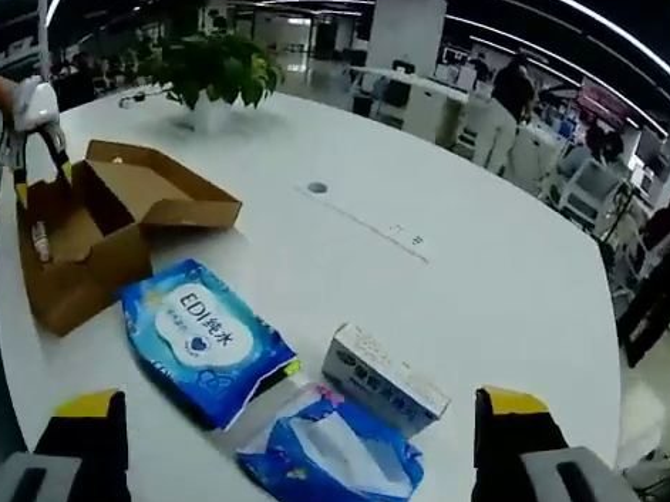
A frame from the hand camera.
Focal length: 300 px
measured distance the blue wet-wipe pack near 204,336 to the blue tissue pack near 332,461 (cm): 15.9
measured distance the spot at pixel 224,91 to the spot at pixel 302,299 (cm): 59.9
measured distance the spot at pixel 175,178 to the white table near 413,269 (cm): 43.2
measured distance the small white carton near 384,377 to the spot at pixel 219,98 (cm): 79.7
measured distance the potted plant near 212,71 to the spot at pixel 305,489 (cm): 81.4
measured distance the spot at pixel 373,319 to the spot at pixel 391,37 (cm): 571.2
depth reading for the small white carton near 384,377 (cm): 22.6
